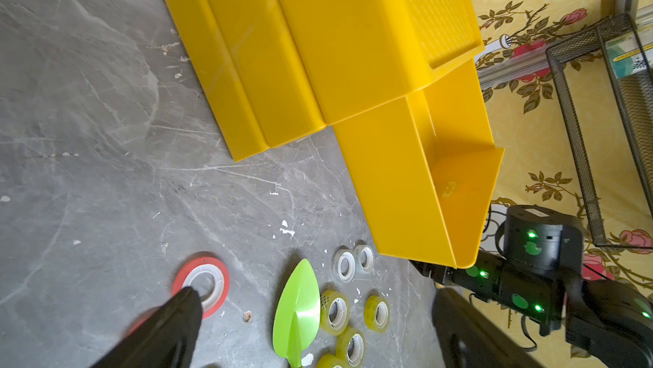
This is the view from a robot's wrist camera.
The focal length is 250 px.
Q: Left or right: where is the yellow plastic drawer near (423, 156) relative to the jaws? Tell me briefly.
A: The yellow plastic drawer near (423, 156)? right.
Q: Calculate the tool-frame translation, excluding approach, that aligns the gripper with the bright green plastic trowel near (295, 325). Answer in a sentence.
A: Go 21 millimeters to the left and 216 millimeters down.
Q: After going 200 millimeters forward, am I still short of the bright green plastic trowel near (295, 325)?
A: No.
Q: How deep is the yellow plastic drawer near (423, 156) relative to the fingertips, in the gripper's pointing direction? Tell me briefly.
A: Approx. 65 millimeters.
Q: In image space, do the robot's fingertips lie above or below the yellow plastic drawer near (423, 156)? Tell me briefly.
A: The robot's fingertips appear below the yellow plastic drawer near (423, 156) in the photo.
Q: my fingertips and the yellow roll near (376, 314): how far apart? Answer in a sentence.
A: Distance is 379 millimeters.
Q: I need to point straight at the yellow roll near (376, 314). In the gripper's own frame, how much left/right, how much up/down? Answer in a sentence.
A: Aligning the claw with the yellow roll near (376, 314) in the gripper's frame takes 105 millimeters to the right and 308 millimeters down.
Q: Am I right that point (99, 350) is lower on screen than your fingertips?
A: Yes.
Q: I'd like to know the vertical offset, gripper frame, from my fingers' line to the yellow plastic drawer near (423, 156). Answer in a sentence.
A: Jog 27 millimeters up.
